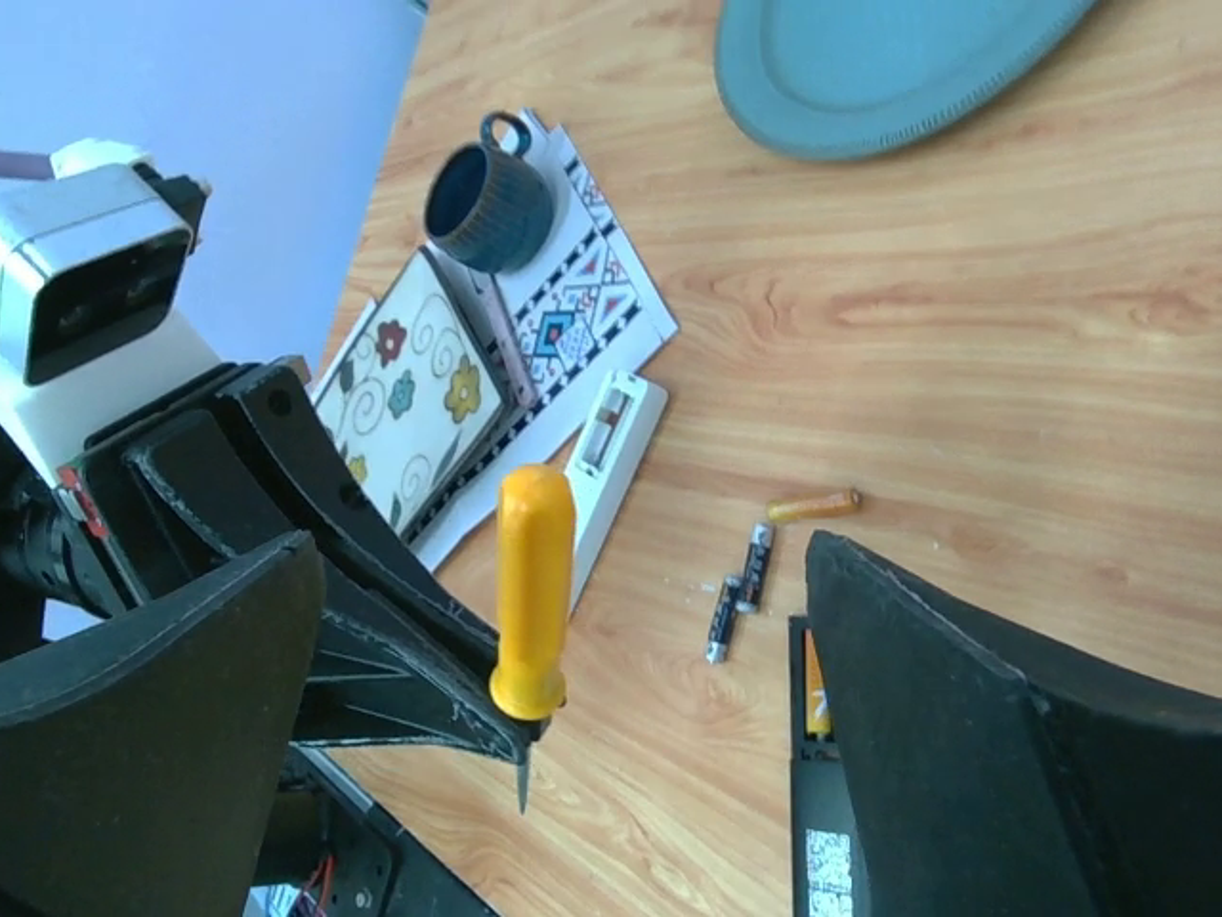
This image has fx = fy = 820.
Camera-relative depth: does the dark battery seen at x=758, y=553 move closer or farther to get to the yellow-handled screwdriver seen at x=533, y=495?
Answer: closer
Someone wants to drag the dark battery seen at x=758, y=553 to the yellow-handled screwdriver seen at x=533, y=495. Do they drag it right or left in the picture?
Answer: left
Estimate the width of the yellow-handled screwdriver seen at x=533, y=495: is it below 3 centimetres?
Answer: yes
